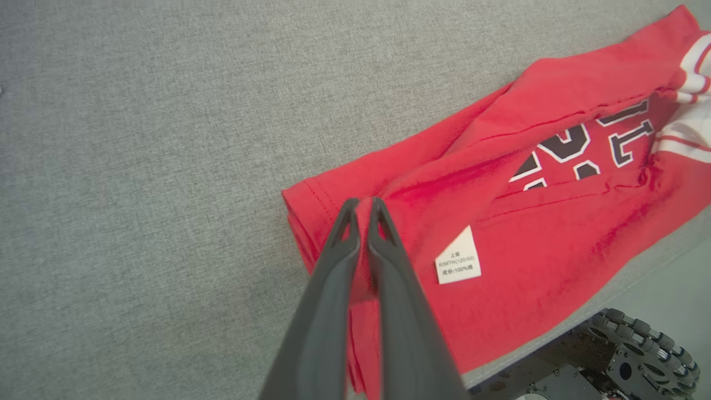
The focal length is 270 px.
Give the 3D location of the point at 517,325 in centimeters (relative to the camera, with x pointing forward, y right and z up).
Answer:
(16.4, 10.1, -8.3)

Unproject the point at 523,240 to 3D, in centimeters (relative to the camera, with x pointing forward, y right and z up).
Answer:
(17.8, 11.2, -3.3)

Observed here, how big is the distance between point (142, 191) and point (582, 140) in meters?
0.295

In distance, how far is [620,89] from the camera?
17.4 cm

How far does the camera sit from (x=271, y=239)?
15.3cm

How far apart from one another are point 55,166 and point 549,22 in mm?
358

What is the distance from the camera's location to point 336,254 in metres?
0.077

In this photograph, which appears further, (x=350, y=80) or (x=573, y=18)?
(x=573, y=18)

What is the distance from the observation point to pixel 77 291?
0.133 m

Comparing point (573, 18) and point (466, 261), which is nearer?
point (466, 261)

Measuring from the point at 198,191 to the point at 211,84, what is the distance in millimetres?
65

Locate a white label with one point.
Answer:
[458,262]

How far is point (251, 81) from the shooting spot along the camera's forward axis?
16.5 cm

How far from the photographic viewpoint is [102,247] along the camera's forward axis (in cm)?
13.7

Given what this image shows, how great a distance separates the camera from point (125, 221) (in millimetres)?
141

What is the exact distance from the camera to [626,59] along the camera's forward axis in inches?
7.79

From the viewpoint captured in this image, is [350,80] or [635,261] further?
[635,261]

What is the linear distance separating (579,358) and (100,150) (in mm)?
641
